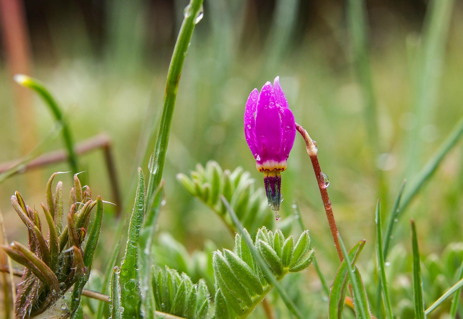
Input: What gripper opening do I need for the magenta petal at (268, 126)?
Output: It's about 0.4 cm across.
Input: Find the distance between the green grass blade at (132, 254) and the camera.
Output: Its depth is about 10.8 cm.
Input: Along whichever side is longest, how long is the magenta petal at (268, 126)?
Output: I'd say 1.3 cm.
